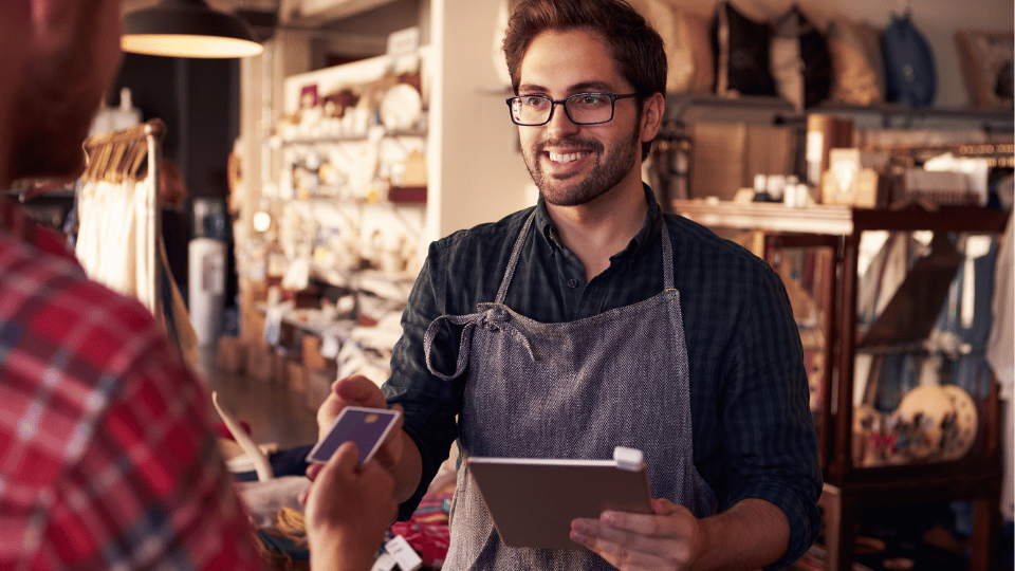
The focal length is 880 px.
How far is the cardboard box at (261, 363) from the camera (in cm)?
775.4
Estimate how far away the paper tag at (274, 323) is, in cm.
666.4
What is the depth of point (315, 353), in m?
6.875
